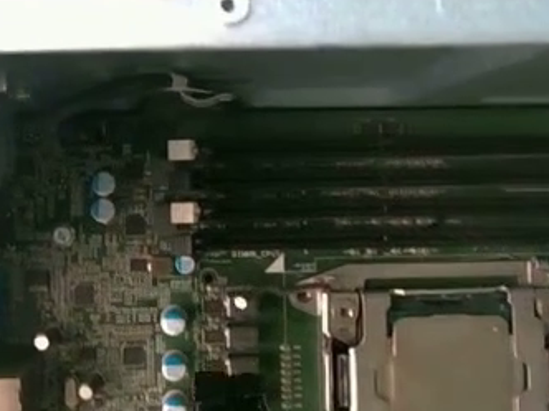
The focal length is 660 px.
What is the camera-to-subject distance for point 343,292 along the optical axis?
0.744ft

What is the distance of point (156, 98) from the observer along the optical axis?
0.205 m

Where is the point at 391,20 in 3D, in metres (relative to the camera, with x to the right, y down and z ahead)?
(0.014, -0.022, 0.079)

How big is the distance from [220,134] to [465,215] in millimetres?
88

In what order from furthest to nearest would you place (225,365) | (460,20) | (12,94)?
1. (225,365)
2. (12,94)
3. (460,20)

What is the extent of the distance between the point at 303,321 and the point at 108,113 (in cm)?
9.6

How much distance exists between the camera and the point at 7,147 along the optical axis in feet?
0.558

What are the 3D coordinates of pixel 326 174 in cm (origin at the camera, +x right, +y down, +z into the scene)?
(1.7, -1.1, 22.9)

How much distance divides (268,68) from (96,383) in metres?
0.122

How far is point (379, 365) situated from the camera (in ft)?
0.745

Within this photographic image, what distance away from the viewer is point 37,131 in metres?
0.215

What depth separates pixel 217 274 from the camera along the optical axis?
0.742ft

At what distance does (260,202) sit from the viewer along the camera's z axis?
8.92 inches

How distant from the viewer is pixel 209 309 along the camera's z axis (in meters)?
0.226

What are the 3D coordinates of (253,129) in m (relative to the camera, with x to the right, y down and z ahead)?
(-0.007, -0.026, 0.226)

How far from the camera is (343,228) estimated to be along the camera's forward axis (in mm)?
230

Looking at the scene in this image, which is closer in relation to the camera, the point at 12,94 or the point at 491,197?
the point at 12,94

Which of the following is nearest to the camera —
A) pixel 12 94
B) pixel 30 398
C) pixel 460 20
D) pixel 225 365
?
pixel 460 20

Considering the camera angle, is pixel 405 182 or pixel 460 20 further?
pixel 405 182

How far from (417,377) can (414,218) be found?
0.052m

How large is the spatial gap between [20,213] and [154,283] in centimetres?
5.2

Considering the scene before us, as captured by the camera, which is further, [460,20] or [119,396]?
[119,396]

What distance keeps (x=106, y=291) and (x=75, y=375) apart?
3.0 centimetres
